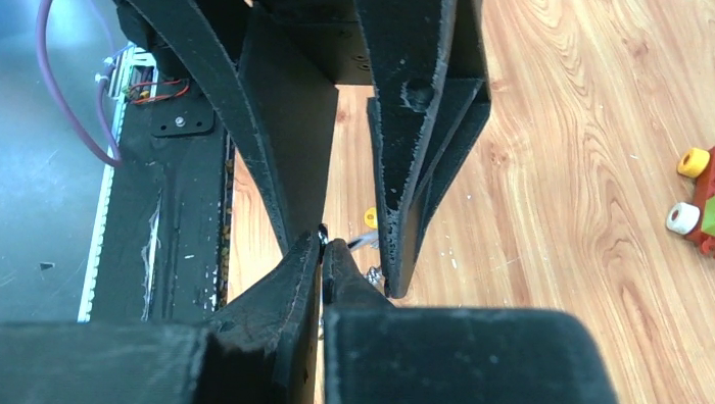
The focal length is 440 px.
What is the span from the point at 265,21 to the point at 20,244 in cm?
44.1

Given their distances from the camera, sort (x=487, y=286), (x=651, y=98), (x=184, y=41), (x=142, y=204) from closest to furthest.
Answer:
(x=184, y=41)
(x=487, y=286)
(x=142, y=204)
(x=651, y=98)

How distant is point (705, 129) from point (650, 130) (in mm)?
55

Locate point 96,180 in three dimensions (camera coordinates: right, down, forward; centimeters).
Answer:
(-27.8, -2.3, 45.4)

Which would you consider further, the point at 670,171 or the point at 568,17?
the point at 568,17

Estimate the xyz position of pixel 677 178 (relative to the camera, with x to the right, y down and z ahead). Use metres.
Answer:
(0.314, -0.024, 0.438)

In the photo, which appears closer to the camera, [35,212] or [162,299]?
[162,299]

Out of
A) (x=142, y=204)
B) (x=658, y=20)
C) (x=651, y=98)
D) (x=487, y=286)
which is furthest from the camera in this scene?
(x=658, y=20)

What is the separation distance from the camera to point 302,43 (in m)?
0.146

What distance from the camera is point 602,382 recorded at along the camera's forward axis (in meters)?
0.034

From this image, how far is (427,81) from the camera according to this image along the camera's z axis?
10.3 centimetres

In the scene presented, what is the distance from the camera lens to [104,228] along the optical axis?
0.430m

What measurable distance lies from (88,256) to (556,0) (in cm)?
60.5

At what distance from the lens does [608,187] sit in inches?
17.17

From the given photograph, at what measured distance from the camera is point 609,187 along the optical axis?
436 millimetres

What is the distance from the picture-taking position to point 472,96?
0.468 ft

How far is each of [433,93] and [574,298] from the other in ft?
1.159

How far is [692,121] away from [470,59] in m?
0.461

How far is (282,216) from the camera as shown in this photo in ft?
0.491

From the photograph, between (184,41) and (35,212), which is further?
(35,212)

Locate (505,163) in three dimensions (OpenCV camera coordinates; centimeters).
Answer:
(14.9, -3.9, 45.0)

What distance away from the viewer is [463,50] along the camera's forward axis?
0.125m

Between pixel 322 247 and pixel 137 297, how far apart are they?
33.6 centimetres
